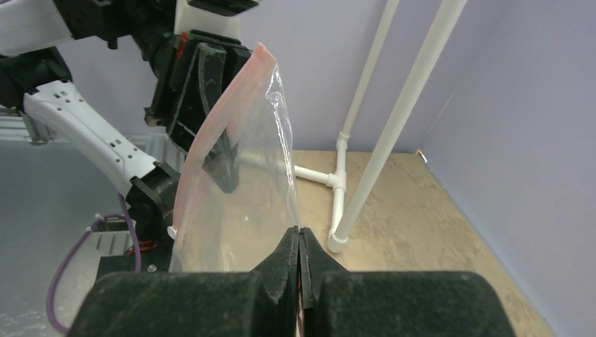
(1) how far between the point at column 497, row 77 and the point at column 469, row 188
(in centimetres)
Solution: 29.7 cm
(2) Estimate depth: the point at column 530, row 286. (in centimetres)
Solution: 68.6 cm
(3) the camera and the point at column 167, row 186 more than 39 cm apart?
Solution: yes
(4) Let me know the depth of the point at column 497, row 77. (in centimetres)
Solution: 76.9 cm
(5) What's the camera depth reading for the point at column 15, row 47, in centimetres?
Solution: 39.0 cm
(6) how much behind the point at column 74, row 254 is the point at column 467, row 139
(in centimetres)
Solution: 34.7 cm
(7) Please determine how far apart the point at column 467, row 139 and the point at column 167, row 186 are. (in centimetres)
Solution: 78.0 cm
(8) From where this photo was taken, how far away is the point at column 469, row 188, in centimetres?
Solution: 84.3 cm
